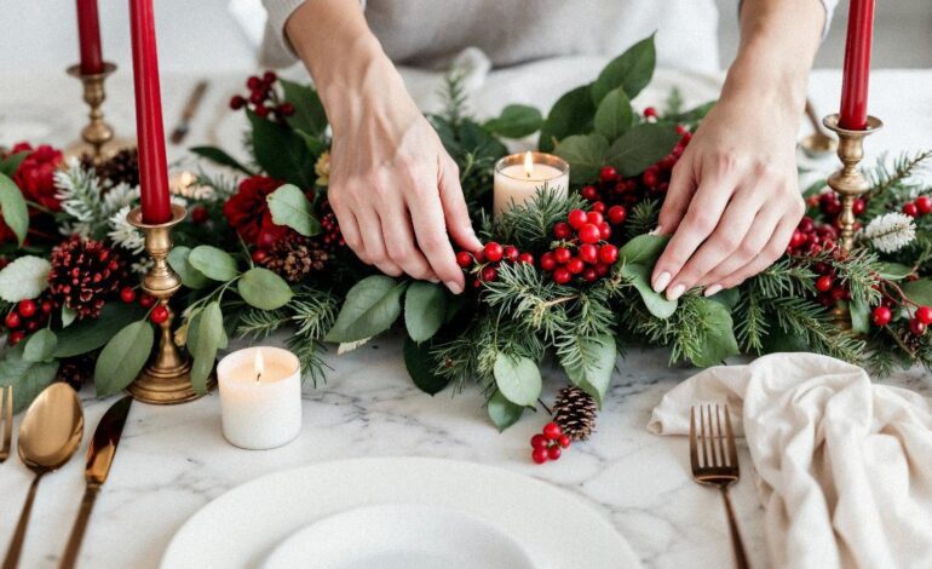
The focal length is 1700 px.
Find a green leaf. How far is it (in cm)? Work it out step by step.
Pixel: (96, 329)
Edge pixels: (55, 352), (141, 306)
Size in the image = sqrt((141 - 55)**2 + (352 - 306)**2) = 98 px
True size ~ 7.0 cm
Depth = focal length * true size / size in the image = 1700 * 7.0 / 98 = 121.4 cm
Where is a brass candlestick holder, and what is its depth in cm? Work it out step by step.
Pixel: (162, 287)
Edge pixels: (167, 403), (172, 207)
Size in the image = sqrt((172 - 167)**2 + (403 - 207)**2) = 196 px
True size ~ 13.8 cm
Depth = focal length * true size / size in the image = 1700 * 13.8 / 196 = 119.7 cm
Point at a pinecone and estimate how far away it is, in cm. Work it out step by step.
Pixel: (85, 275)
Edge pixels: (78, 315), (93, 240)
Size in the image = sqrt((93 - 78)**2 + (315 - 240)**2) = 76 px
True size ~ 5.4 cm
Depth = focal length * true size / size in the image = 1700 * 5.4 / 76 = 120.8 cm
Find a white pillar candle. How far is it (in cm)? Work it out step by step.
Pixel: (260, 397)
Edge pixels: (260, 346), (260, 448)
Size in the image = 448 - 346 = 102 px
True size ~ 6.8 cm
Depth = focal length * true size / size in the image = 1700 * 6.8 / 102 = 113.3 cm
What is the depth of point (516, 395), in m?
1.144
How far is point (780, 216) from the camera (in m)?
1.185
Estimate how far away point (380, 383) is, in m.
1.223
